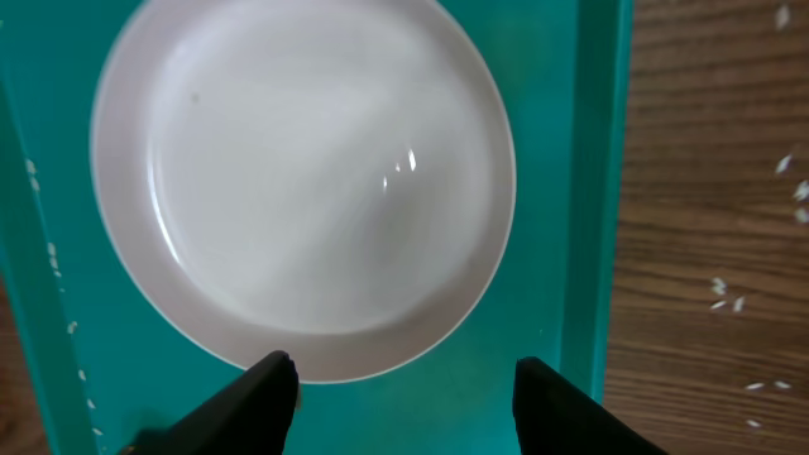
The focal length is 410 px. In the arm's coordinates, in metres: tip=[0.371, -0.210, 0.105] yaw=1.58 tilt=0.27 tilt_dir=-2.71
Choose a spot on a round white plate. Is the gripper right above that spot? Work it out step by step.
Round white plate: pixel (305, 151)
Going straight down, the gripper lands at: (428, 255)
Error right in the picture ≈ -0.058 m
Error up in the picture ≈ 0.048 m
Picture right, in the arm's axes = (cos(yaw), sin(yaw)) = (cos(1.58), sin(1.58)) = (-0.009, 1.000)
Picture up, in the arm's axes = (-sin(yaw), cos(yaw)) = (-1.000, -0.009)
Move = error right * picture right + error up * picture up = -0.058 * (-0.009, 1.000) + 0.048 * (-1.000, -0.009) = (-0.047, -0.058) m
Goal = tip + move = (0.371, -0.210) + (-0.047, -0.058) = (0.324, -0.268) m
Length of the move = sqrt((-0.047)^2 + (-0.058)^2) = 0.075 m
Lined up (within 0.02 m)? 0.075 >= 0.02, so no
